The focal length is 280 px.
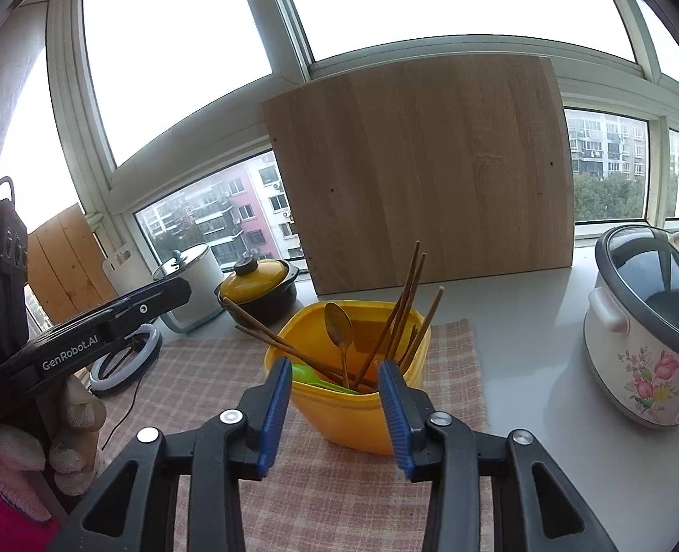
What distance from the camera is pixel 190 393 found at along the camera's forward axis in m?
0.430

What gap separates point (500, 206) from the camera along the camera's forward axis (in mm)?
437

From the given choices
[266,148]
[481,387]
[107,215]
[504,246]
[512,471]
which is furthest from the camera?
[107,215]

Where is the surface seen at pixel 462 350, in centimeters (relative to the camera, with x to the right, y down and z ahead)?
(17.6, 10.4, 36.7)

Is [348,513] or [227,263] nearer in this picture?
[348,513]

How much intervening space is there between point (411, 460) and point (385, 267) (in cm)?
48.8

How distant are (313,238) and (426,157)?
0.862 feet

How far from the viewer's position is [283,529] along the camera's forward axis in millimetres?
209

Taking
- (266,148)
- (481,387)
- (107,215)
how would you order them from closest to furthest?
(481,387) < (266,148) < (107,215)

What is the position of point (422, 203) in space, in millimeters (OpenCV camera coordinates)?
(147, -129, 473)

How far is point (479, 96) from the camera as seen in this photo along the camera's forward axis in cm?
36.4

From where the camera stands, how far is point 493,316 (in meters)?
0.410

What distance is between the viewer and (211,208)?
70.5 centimetres

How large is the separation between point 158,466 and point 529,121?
1.909ft

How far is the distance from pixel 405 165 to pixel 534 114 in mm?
267

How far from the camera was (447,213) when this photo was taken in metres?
0.469

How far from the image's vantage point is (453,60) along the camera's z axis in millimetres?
345

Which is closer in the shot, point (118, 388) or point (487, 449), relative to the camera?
point (487, 449)

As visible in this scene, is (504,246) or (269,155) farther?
(269,155)

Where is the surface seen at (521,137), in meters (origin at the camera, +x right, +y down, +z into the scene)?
(0.314, -0.243, 0.373)

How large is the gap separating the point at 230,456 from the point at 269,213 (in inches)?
26.68

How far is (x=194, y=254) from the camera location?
61.3cm

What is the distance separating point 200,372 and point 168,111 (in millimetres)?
631
